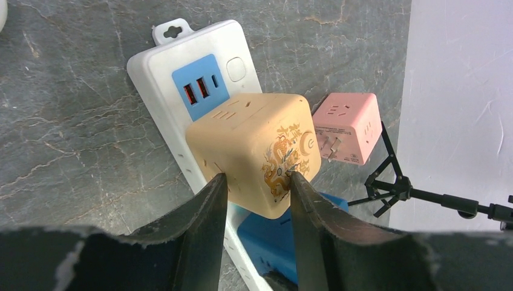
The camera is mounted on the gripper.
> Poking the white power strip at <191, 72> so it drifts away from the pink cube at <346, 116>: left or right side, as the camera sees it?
right
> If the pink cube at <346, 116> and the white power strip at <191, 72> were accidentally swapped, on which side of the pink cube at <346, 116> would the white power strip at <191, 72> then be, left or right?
right
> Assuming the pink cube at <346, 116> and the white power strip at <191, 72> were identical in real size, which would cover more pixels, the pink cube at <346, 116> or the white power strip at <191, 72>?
the white power strip
